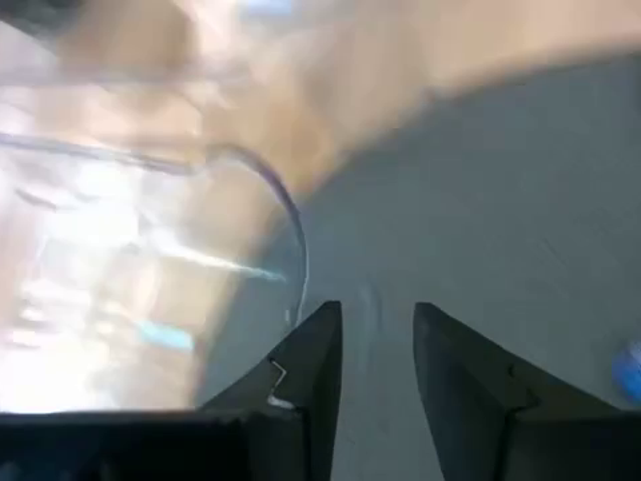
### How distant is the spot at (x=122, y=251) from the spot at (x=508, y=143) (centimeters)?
21.4 cm

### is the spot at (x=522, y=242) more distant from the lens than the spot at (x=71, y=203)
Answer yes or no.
no

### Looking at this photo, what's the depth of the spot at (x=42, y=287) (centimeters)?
27.3 cm

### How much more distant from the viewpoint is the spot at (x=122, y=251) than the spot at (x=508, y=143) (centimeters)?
7.0 cm

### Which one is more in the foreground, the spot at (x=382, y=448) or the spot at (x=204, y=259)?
the spot at (x=382, y=448)

